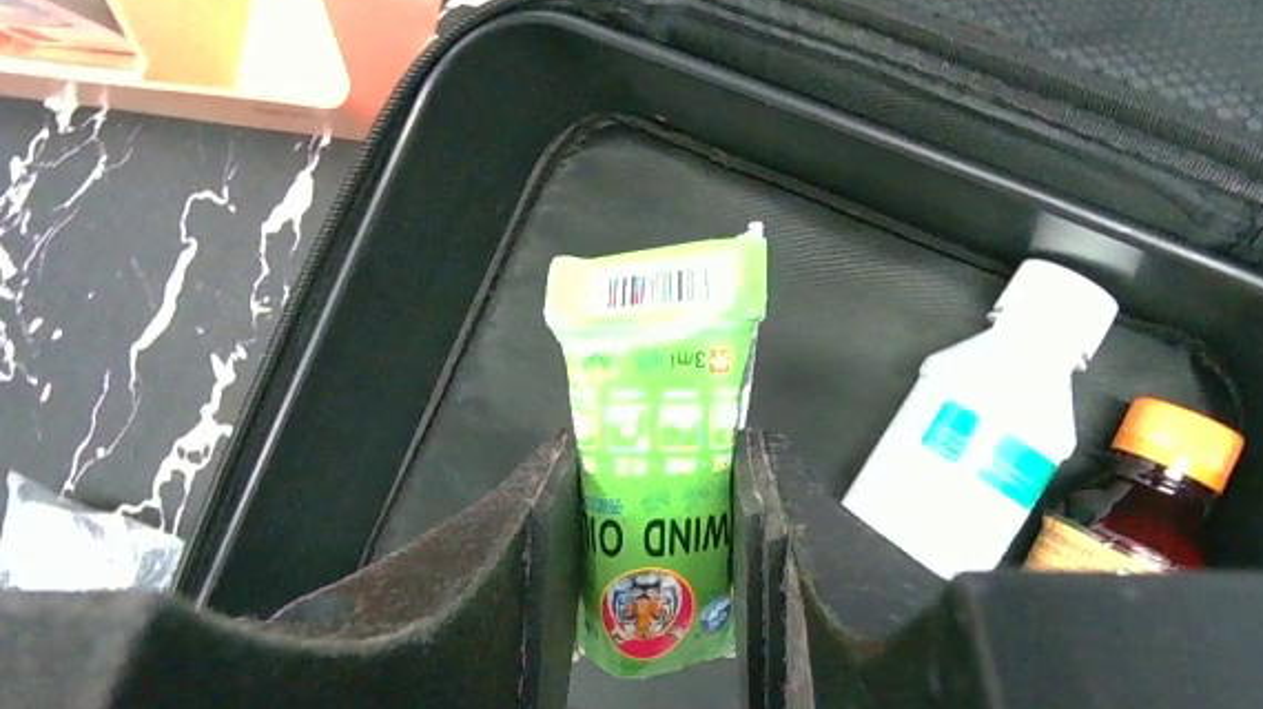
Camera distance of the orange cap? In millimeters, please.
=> 225 millimetres.
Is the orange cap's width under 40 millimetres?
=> Yes.
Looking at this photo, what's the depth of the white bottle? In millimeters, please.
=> 225 millimetres.
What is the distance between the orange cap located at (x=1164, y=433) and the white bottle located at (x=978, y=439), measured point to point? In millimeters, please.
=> 49 millimetres.
